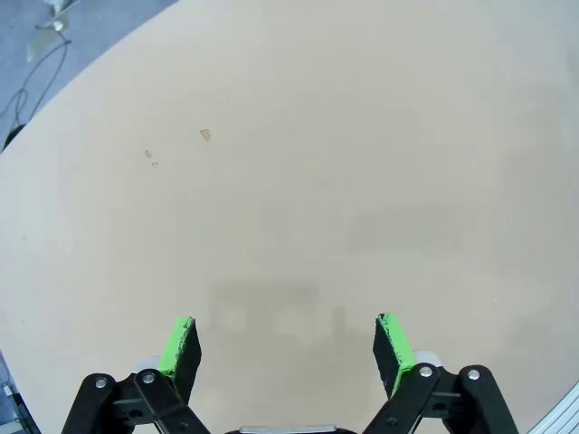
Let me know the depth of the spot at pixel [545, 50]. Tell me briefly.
It's roughly 0.256 m from the lens.
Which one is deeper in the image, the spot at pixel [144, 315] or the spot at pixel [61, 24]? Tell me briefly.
The spot at pixel [61, 24] is the farther one.
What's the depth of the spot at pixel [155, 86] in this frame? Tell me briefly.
That's 0.286 m.
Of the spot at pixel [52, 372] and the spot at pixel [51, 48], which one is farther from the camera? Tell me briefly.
The spot at pixel [51, 48] is further.
